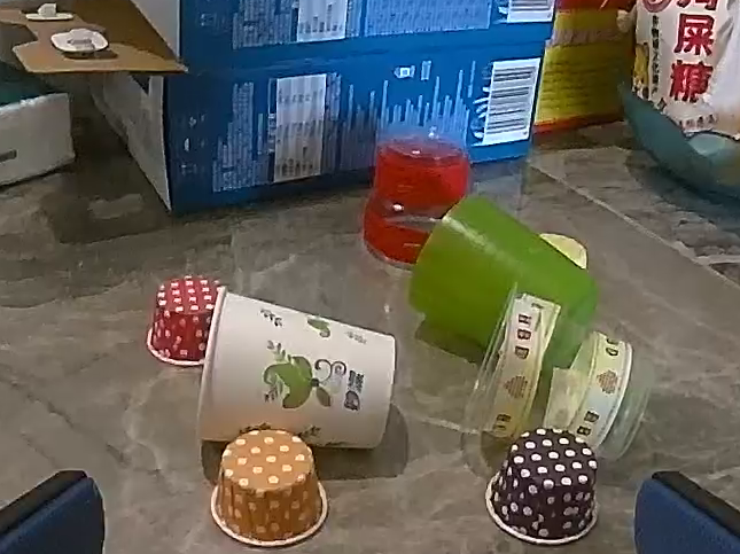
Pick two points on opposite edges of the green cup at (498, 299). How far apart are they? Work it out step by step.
Real span ≈ 6.4 cm
Edge pixels: (470, 342), (540, 236)
Apparent span = sqrt((540 - 470)^2 + (342 - 236)^2) = 127 px
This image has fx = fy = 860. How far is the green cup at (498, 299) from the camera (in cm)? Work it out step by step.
Depth = focal length * real span / apparent span = 860 * 6.4 / 127 = 43.3 cm
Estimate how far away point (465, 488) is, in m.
0.361
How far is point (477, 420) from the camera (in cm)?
39.9
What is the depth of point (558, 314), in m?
0.366
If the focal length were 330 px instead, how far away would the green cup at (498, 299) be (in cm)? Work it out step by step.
Depth = focal length * real span / apparent span = 330 * 6.4 / 127 = 16.6 cm
